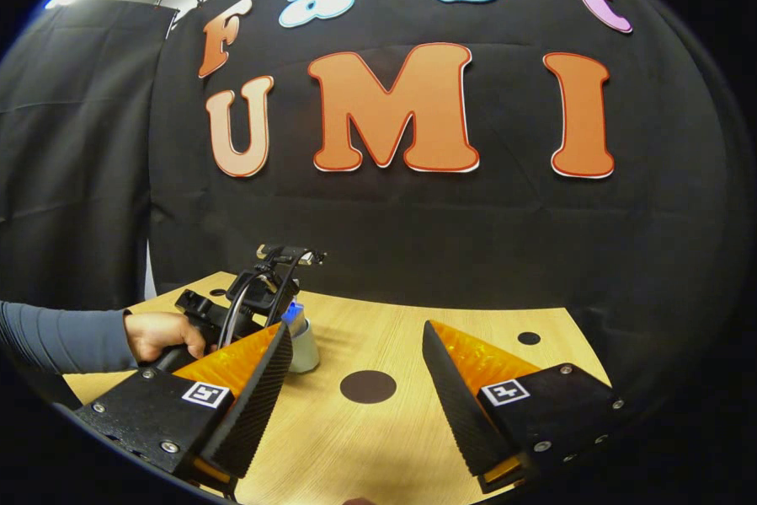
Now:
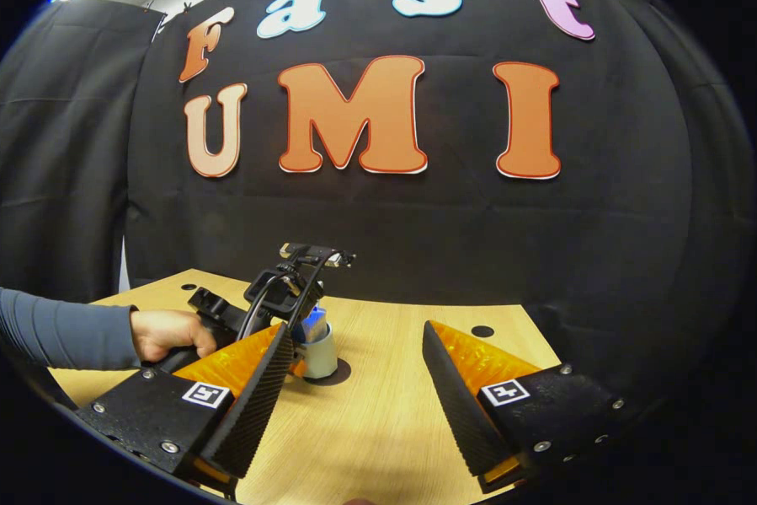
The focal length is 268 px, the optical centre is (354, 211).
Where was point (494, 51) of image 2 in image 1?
[541, 40]
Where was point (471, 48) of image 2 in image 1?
[517, 36]
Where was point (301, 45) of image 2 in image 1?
[331, 34]
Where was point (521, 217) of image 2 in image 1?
[573, 220]
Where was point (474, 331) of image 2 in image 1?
[518, 337]
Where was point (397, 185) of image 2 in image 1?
[444, 185]
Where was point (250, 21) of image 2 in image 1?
[271, 11]
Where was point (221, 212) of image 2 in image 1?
[252, 213]
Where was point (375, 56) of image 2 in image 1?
[415, 44]
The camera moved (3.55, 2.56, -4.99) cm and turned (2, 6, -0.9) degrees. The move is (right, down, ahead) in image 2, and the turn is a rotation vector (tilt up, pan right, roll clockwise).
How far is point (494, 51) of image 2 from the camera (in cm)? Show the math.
Match in image 1: (541, 40)
Lens distortion: too large to triangulate
Estimated depth ≈ 42.6 cm
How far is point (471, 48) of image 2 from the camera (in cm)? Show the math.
Match in image 1: (517, 36)
Lens distortion: too large to triangulate
Estimated depth ≈ 44.2 cm
